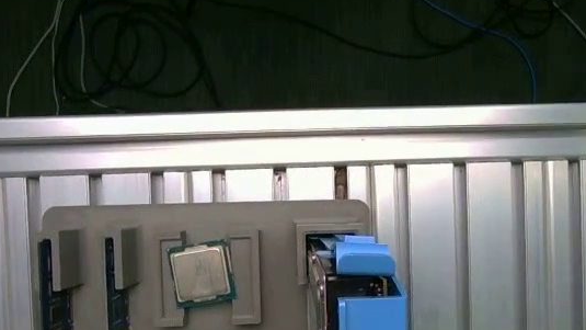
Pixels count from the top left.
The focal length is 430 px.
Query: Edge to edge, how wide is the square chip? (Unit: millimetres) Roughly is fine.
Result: 36
